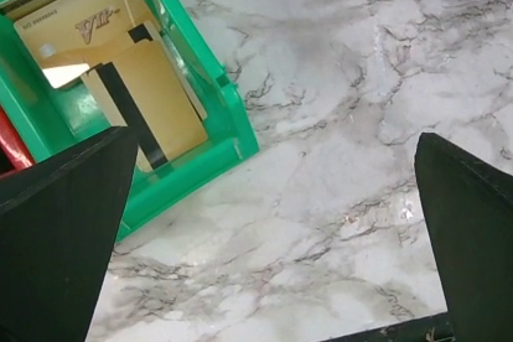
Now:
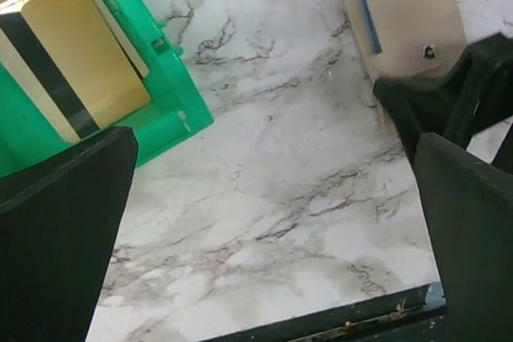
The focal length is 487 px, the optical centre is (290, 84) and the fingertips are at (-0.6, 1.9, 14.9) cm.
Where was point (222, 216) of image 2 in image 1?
[266, 239]
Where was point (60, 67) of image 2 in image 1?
[141, 111]
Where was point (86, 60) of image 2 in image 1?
[160, 105]
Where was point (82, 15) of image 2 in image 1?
[159, 69]
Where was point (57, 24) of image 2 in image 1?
[141, 76]
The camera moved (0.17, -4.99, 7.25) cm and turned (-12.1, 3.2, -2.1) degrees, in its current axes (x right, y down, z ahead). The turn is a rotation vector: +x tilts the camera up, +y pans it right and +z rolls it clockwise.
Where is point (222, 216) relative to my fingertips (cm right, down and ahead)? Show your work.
In image 1: (266, 239)
Lens distortion: small
Without the rotation = (266, 239) rotated by (12.1, -3.2, 2.1) degrees = (237, 130)
Shift in y = 130 - 216 = -86 px
Pixels from centre = 130 - 84 = 46 px
Depth = (focal length * move down - pixels from centre * move ahead) / shift = (487 * (-4.99) - 46 * 7.25) / (-86) = (-2430.13 - 333.5) / (-86) = -2763.63 / (-86) = 32.1 cm
Right of the camera = (x - centre x) * depth / focal length = (222 - 290) * 32.1 / 487 = -4.5 cm
Down from the camera = (y - centre y) * depth / focal length = (216 - 84) * 32.1 / 487 = 8.7 cm
Offset = (right, down, depth) - fingertips = (-4.5, 8.7, 32.1) - (-0.6, 1.9, 14.9) = (-3.9, 6.8, 17.2) cm
Would the fingertips close on that exact spot? no
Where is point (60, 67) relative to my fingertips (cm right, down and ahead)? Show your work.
In image 1: (141, 111)
Lens distortion: small
Without the rotation = (141, 111) rotated by (12.1, -3.2, 2.1) degrees = (110, 1)
Shift in y = 1 - 67 = -66 px
Pixels from centre = 1 - 84 = -83 px
Depth = (focal length * move down - pixels from centre * move ahead) / shift = (487 * (-4.99) - (-83) * 7.25) / (-66) = (-2430.13 - (-601.75)) / (-66) = -1828.38 / (-66) = 27.7 cm
Right of the camera = (x - centre x) * depth / focal length = (60 - 290) * 27.7 / 487 = -13.1 cm
Down from the camera = (y - centre y) * depth / focal length = (67 - 84) * 27.7 / 487 = -1.0 cm
Offset = (right, down, depth) - fingertips = (-13.1, -1.0, 27.7) - (-0.6, 1.9, 14.9) = (-12.5, -2.9, 12.8) cm
Would the fingertips close on that exact spot? no
